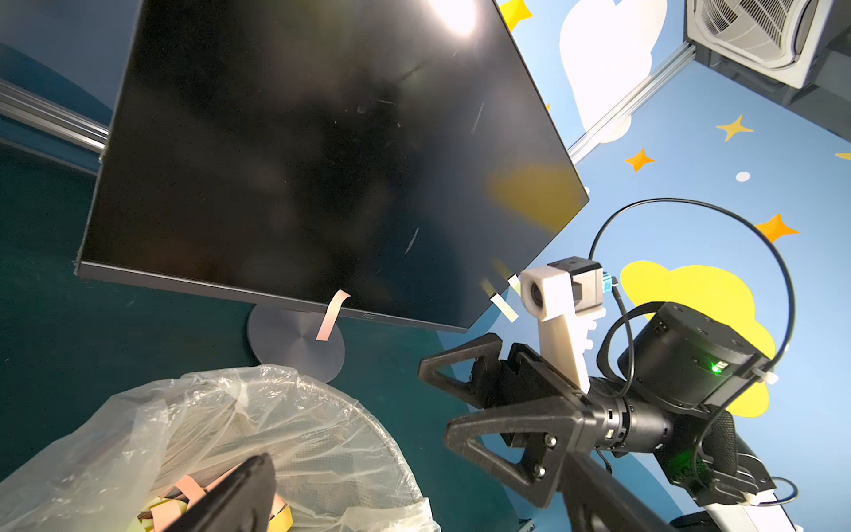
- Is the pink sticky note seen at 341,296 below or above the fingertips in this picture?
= above
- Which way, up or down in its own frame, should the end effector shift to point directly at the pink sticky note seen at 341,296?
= down
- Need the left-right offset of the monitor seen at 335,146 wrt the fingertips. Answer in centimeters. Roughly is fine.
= 8 left
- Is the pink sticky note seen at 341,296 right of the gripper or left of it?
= left
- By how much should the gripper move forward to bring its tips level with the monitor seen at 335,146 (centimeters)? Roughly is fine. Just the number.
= 23
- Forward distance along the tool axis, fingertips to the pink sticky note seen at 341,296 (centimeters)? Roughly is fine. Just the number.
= 29
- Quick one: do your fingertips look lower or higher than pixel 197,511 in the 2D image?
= higher
